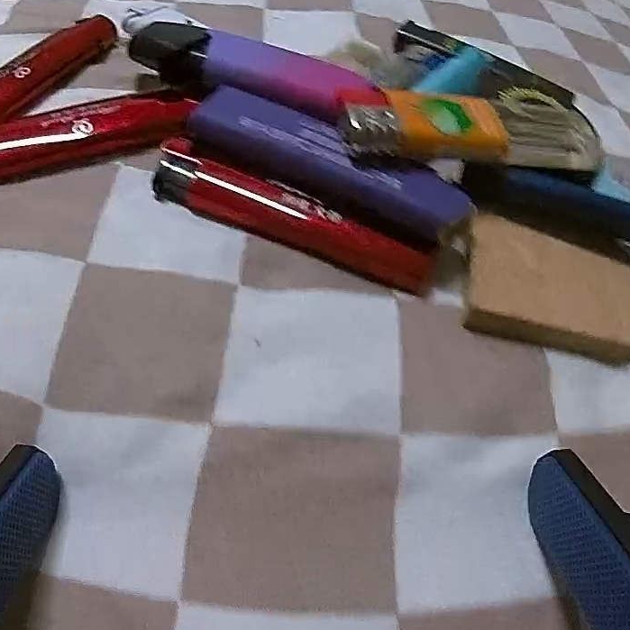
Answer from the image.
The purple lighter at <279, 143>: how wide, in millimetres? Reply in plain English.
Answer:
It's about 17 mm across.
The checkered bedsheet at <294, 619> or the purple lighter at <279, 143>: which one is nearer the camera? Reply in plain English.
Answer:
The checkered bedsheet, by the look of it.
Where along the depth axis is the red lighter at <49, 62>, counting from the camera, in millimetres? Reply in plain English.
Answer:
Approximately 172 mm.
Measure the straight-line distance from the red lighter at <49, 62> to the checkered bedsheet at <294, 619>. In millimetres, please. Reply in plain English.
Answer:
The distance is about 186 mm.
